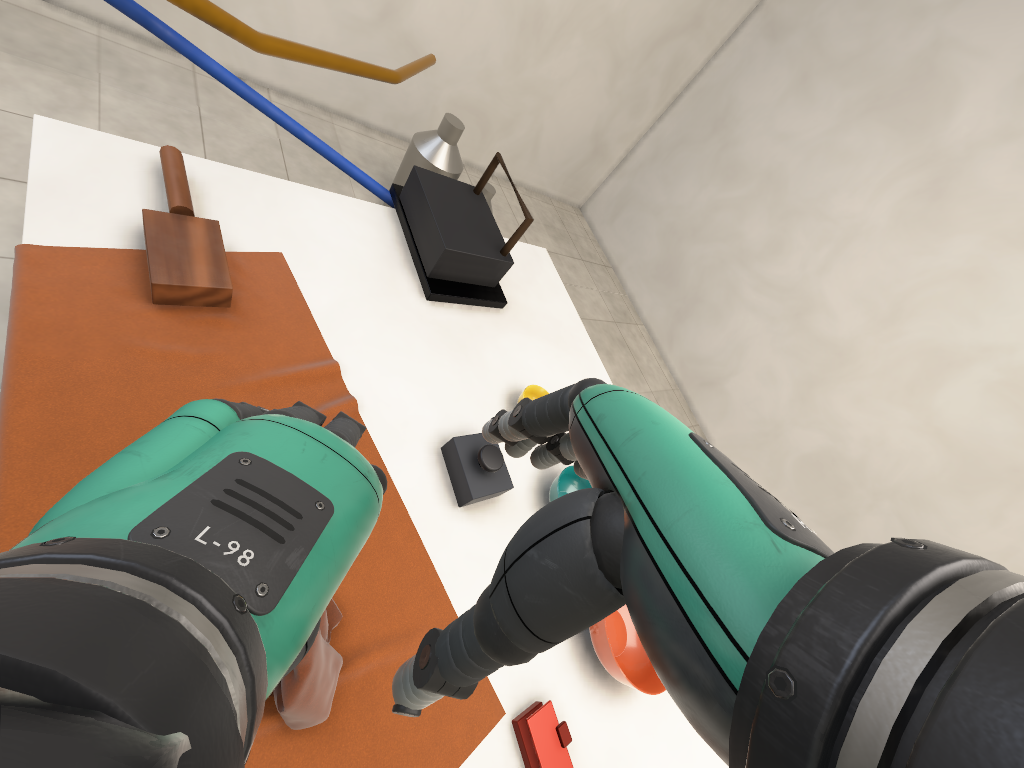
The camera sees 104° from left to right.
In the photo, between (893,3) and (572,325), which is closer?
(572,325)

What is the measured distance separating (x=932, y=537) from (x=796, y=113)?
8.248 feet

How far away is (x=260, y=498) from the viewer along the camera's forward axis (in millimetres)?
108

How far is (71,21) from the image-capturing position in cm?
157.2

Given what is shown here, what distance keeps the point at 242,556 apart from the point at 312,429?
6.2 cm

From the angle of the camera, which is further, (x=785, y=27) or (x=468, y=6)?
(x=785, y=27)

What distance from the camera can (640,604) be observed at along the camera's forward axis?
0.08 meters

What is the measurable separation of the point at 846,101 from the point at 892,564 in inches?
129.65

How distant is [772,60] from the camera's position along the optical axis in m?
2.51

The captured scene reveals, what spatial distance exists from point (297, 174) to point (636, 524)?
7.520 feet

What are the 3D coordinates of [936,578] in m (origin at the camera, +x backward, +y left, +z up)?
(-0.053, -0.057, -0.026)

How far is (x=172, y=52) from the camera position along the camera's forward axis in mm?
1793

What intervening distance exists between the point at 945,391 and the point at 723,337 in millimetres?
1116

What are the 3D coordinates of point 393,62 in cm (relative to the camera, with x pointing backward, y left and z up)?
(-213.7, 63.5, 172.4)

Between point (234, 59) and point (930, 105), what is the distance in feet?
11.29

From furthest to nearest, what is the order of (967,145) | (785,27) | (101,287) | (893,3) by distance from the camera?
1. (785,27)
2. (893,3)
3. (967,145)
4. (101,287)

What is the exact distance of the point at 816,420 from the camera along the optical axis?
7.937 ft

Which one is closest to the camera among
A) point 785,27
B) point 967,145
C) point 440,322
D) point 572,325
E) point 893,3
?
point 440,322

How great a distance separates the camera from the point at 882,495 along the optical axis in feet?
7.25

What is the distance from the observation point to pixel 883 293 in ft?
7.13

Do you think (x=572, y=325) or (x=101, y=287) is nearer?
(x=101, y=287)

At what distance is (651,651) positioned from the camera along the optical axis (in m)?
0.07

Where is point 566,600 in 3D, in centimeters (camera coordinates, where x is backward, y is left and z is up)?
(-9.3, -1.3, -5.1)
